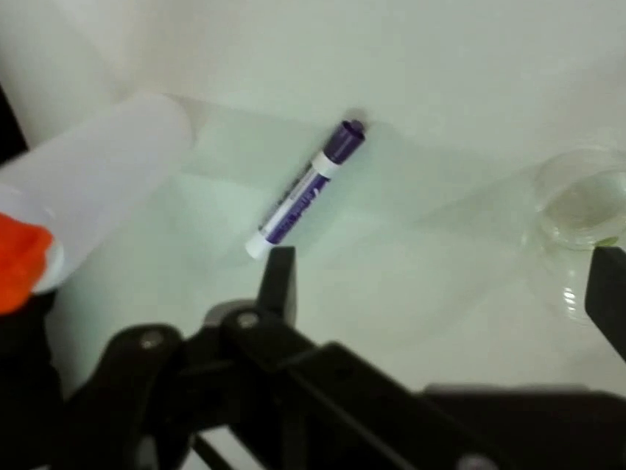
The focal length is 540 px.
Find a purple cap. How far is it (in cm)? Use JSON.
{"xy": [345, 139], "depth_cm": 32.9}
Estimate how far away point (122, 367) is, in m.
0.10
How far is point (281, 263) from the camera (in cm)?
14.4
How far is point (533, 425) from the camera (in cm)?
8.7
